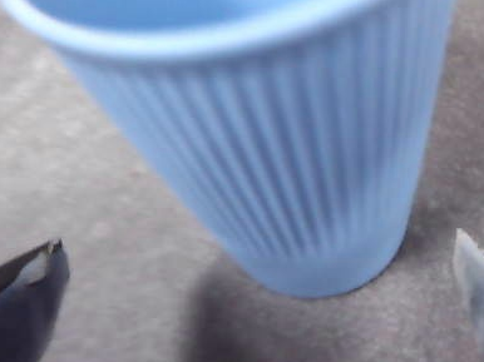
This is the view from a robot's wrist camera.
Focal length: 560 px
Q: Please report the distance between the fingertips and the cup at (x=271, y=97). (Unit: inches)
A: 2.4 inches
